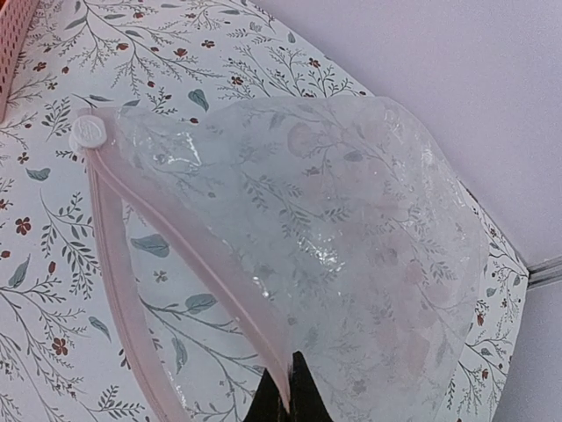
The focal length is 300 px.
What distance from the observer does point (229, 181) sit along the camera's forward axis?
268mm

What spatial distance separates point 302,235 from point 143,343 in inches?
6.47

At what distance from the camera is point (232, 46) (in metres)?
0.34

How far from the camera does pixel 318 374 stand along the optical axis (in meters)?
0.23

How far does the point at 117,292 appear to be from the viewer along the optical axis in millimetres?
200

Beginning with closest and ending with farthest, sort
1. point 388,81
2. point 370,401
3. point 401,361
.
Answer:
point 370,401, point 401,361, point 388,81

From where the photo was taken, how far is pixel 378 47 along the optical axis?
0.36 m

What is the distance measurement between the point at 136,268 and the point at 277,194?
14.1 cm

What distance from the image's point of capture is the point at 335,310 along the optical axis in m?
0.25

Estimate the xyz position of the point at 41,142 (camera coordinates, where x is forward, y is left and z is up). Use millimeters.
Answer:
(215, 228, 63)

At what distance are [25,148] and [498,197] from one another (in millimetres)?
613

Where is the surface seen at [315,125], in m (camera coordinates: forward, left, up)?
(0.328, -0.038, 0.095)

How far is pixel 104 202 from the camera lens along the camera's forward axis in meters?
0.22

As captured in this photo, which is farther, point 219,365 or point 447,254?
point 447,254

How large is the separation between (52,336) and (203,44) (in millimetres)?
351

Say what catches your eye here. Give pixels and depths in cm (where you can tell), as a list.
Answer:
- white slider [89,132]: 23.3 cm
- clear zip-top bag [351,229]

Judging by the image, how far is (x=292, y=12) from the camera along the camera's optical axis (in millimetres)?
393
